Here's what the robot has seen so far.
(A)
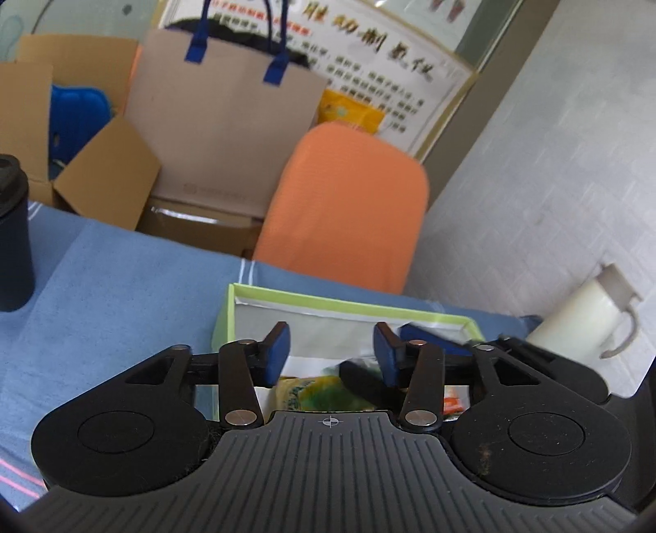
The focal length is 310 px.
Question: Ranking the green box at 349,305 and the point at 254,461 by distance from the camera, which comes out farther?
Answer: green box at 349,305

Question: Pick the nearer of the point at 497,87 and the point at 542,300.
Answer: point at 542,300

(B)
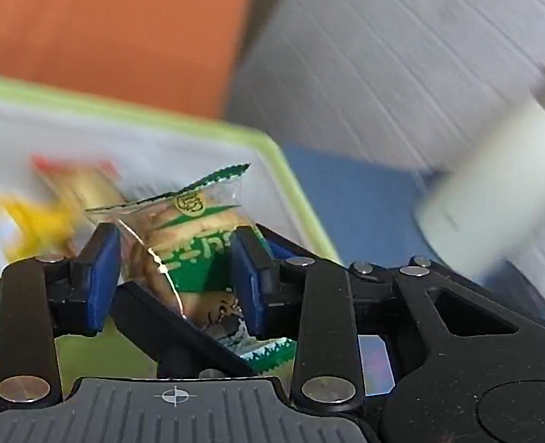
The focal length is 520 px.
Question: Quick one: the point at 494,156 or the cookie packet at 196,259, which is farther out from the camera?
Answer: point at 494,156

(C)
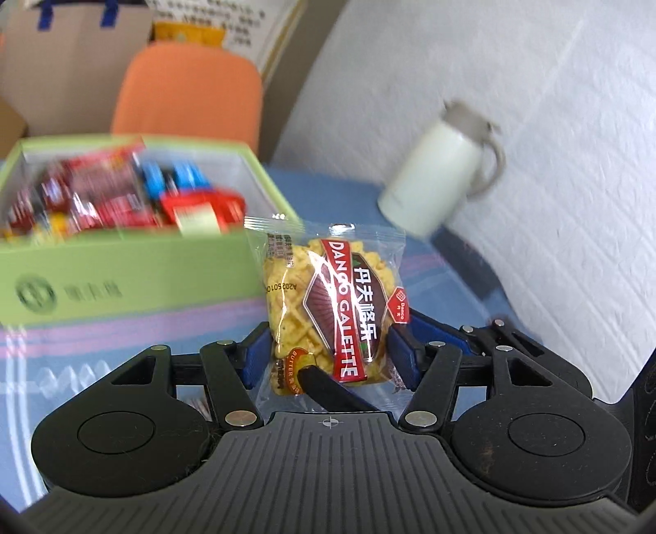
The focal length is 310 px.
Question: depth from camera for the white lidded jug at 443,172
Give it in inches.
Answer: 19.2

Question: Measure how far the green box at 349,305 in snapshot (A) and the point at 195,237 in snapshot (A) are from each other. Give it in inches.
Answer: 21.5

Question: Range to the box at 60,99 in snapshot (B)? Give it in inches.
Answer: 11.3

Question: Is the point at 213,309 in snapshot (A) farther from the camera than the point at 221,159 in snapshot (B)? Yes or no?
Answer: no

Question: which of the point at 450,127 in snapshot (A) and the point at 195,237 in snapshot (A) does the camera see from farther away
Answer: point at 450,127 in snapshot (A)

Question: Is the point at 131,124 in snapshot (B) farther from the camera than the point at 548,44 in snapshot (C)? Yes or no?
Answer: no

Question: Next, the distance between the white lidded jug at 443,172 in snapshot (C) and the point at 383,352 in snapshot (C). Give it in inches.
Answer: 17.0

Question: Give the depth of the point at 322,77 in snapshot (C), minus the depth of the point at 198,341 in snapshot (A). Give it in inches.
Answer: 26.1

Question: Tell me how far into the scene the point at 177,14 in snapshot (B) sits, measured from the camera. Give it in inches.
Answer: 26.5

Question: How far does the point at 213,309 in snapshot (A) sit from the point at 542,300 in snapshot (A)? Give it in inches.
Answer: 28.7

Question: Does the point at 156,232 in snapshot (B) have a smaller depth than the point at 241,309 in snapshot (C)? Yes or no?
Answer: yes

